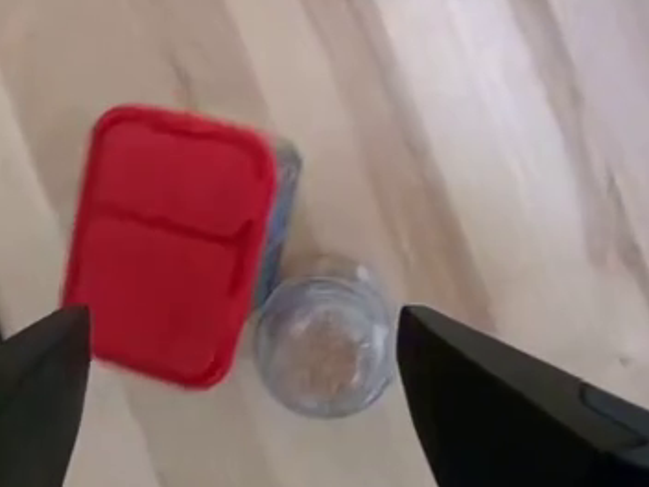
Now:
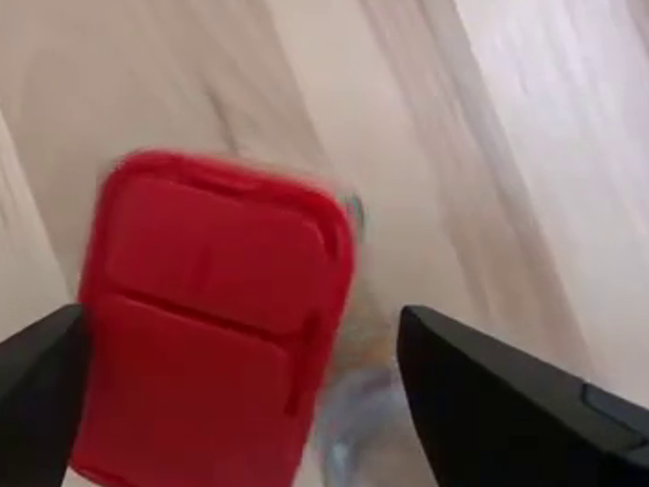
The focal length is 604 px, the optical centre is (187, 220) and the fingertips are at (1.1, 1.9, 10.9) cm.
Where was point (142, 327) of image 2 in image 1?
[122, 237]
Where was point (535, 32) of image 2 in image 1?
[435, 15]
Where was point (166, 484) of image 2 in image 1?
[138, 351]
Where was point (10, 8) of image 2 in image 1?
out of view
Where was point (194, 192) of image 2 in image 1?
[161, 136]
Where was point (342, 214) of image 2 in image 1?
[270, 150]
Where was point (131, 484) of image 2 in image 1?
[111, 353]
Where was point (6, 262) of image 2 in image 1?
[9, 211]
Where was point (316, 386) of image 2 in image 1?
[251, 274]
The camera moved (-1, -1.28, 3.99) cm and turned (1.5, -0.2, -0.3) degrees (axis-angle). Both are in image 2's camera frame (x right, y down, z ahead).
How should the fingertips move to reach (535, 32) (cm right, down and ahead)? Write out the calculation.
Match in image 1: (435, 15)
Lens distortion: small
Corrected for the turn = (435, 15) rotated by (-1.5, 0.2, 0.3) degrees = (436, 33)
Parallax in x = 436 - 535 = -99 px
Pixels from centre = 436 - 187 = 249 px
Depth = (focal length * move right - pixels from centre * move ahead) / parallax = (604 * (-1) - 249 * 3.99) / (-99) = (-604 - 993.51) / (-99) = -1597.51 / (-99) = 16.1 cm
Right of the camera = (x - centre x) * depth / focal length = (535 - 187) * 16.1 / 604 = 9.3 cm
Down from the camera = (y - centre y) * depth / focal length = (32 - 220) * 16.1 / 604 = -5.0 cm
Offset = (right, down, depth) - fingertips = (9.3, -5.0, 16.1) - (1.1, 1.9, 10.9) = (8.2, -6.9, 5.2) cm
Between the fingers? no
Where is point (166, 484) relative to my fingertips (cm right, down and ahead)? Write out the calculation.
Match in image 1: (138, 351)
Lens distortion: small
Corrected for the turn = (138, 351) rotated by (-1.5, 0.2, 0.3) degrees = (139, 367)
Parallax in y = 367 - 484 = -117 px
Pixels from centre = 367 - 220 = 147 px
Depth = (focal length * move down - pixels from centre * move ahead) / parallax = (604 * (-1.28) - 147 * 3.99) / (-117) = (-773.12 - 586.53) / (-117) = -1359.65 / (-117) = 11.6 cm
Right of the camera = (x - centre x) * depth / focal length = (166 - 187) * 11.6 / 604 = -0.4 cm
Down from the camera = (y - centre y) * depth / focal length = (484 - 220) * 11.6 / 604 = 5.1 cm
Offset = (right, down, depth) - fingertips = (-0.4, 5.1, 11.6) - (1.1, 1.9, 10.9) = (-1.5, 3.2, 0.7) cm
Between the fingers? no
